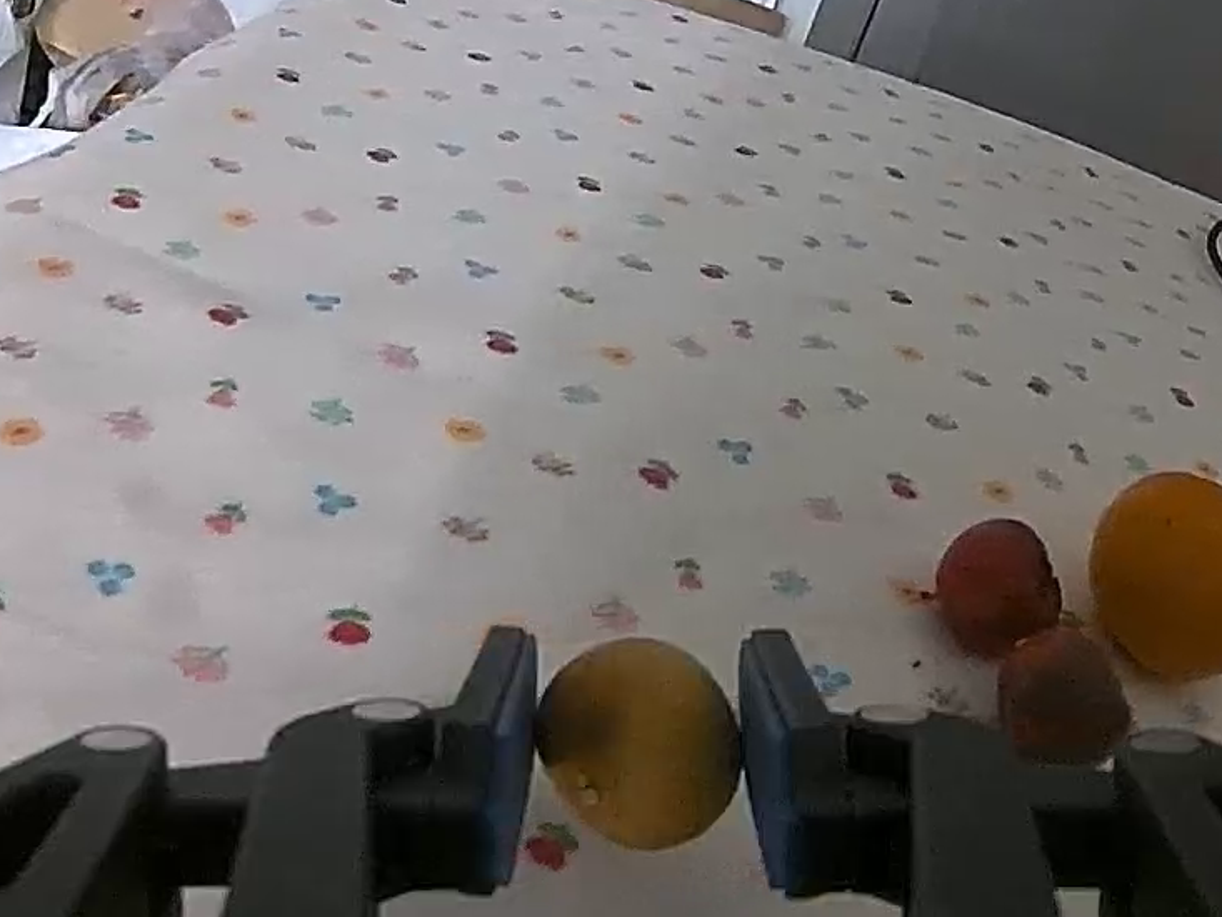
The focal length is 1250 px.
Would swinging the camera right bring the brown fruit located at column 996, row 579 closer to the middle of the image?
A. yes
B. no
Answer:
A
Suppose I flip the picture like a mirror. Where does the larger orange fruit located at column 1191, row 564 land relative to the small yellow-green fruit located at column 636, row 722: right or left?
A. right
B. left
Answer:
B
If the camera fired its flash, would the larger orange fruit located at column 1191, row 564 catch more of that light than the small yellow-green fruit located at column 636, row 722?
A. yes
B. no
Answer:
B
